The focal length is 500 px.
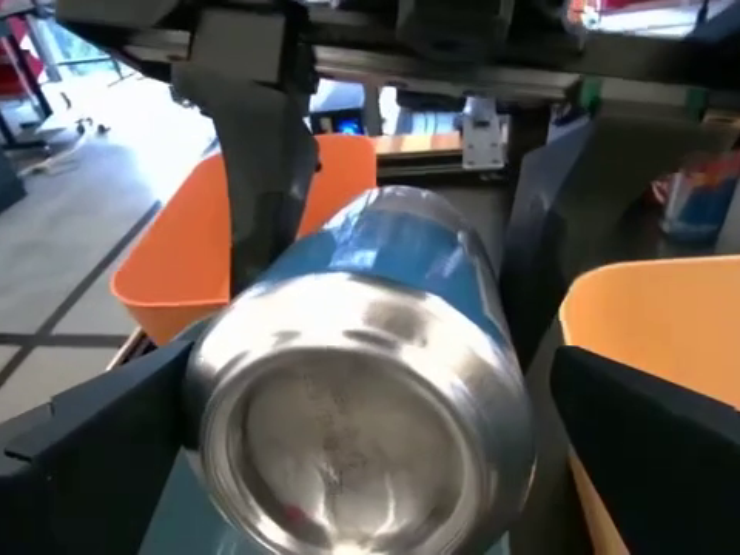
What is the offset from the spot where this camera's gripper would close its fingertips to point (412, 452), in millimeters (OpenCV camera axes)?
(5, 9, -27)

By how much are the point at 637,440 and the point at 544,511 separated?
0.255 meters

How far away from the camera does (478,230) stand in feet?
1.835

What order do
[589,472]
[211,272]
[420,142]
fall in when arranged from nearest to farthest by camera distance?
[589,472] → [211,272] → [420,142]

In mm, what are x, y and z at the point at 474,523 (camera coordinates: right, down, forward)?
(17, 41, 84)

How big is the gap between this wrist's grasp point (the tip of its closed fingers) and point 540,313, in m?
0.044

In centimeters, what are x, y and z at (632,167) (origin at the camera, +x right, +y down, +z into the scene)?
(5.5, -2.3, 11.0)

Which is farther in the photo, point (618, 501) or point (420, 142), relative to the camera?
point (420, 142)

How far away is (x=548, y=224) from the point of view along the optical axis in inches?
4.64

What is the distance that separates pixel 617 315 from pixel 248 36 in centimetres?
30.5

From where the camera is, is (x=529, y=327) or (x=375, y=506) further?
(x=529, y=327)

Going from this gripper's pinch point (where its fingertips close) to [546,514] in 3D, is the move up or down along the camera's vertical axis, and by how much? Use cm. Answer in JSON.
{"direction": "down", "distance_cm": 12.1}

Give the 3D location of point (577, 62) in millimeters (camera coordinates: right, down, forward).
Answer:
(47, -49, 117)

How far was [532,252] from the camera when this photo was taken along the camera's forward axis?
0.396ft

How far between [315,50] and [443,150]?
1.980 feet

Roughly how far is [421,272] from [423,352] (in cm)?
1.7

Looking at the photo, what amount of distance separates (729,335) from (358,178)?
0.318m

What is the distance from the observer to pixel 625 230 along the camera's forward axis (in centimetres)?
53.0

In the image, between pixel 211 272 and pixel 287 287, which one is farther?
pixel 211 272

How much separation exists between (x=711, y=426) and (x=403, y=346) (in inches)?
1.72

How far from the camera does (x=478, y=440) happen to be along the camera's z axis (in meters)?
0.079

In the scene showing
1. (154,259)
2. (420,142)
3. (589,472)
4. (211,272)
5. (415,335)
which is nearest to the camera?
(415,335)

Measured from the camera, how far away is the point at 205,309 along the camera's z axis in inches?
13.10

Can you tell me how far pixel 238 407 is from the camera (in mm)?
84

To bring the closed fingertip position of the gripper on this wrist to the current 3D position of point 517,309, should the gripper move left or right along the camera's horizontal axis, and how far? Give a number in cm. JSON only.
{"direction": "right", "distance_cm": 3.4}

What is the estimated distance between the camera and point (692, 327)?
1.084 ft

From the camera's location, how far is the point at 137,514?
0.079 meters
